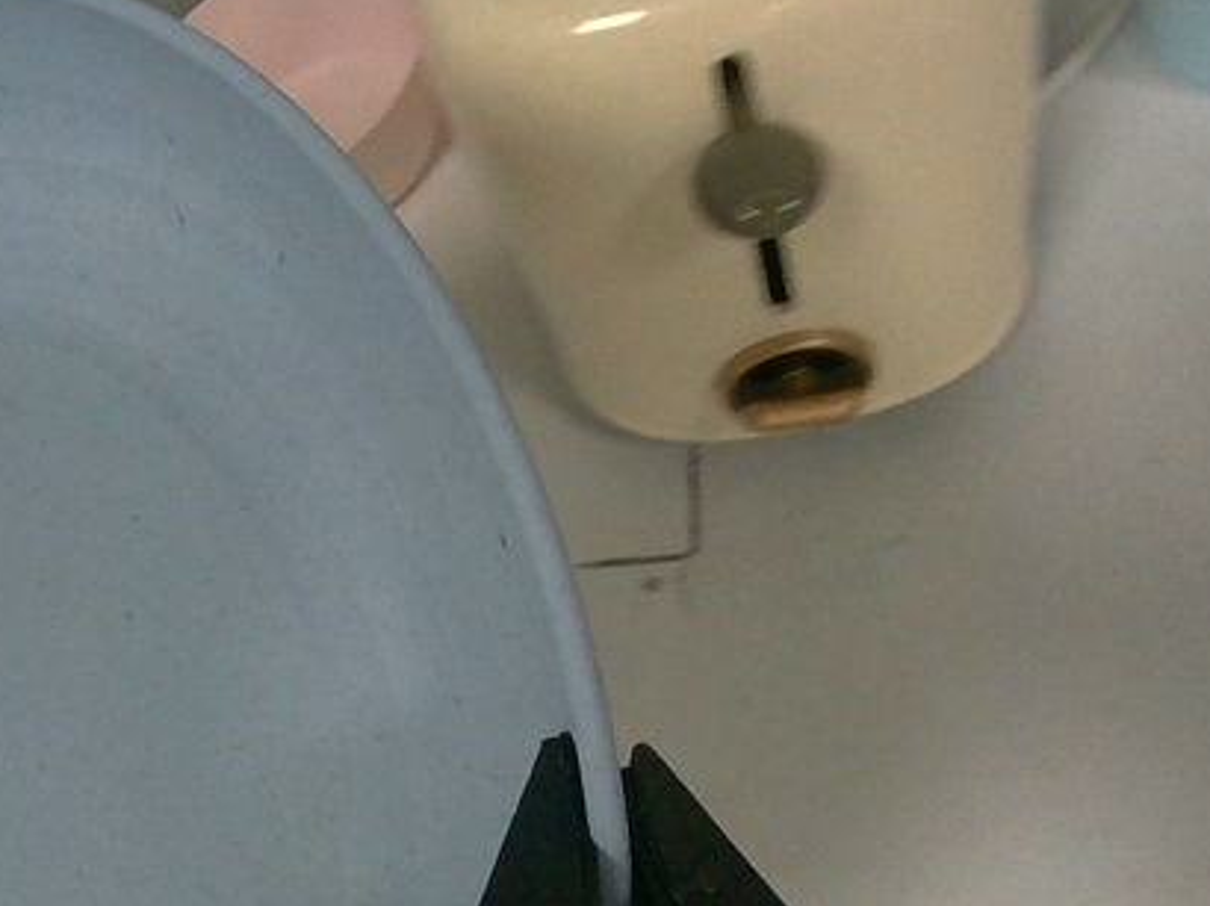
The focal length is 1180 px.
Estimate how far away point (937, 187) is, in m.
0.25
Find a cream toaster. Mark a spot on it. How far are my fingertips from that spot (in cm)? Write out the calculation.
Where the fingertips would meet: at (545, 765), depth ≈ 10.0 cm
Cream toaster: at (762, 107), depth ≈ 22.1 cm
Ahead = object depth - fingertip depth = 22.1 - 10.0 = 12.1 cm
Right of the fingertips ≈ 5.0 cm
Down from the fingertips ≈ -9.7 cm
Total distance = √(ahead² + right² + down²) = √(12.1² + 5.0² + (-9.7)²) = 16.3 cm
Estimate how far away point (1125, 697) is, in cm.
27.5
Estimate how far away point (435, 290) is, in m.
0.10
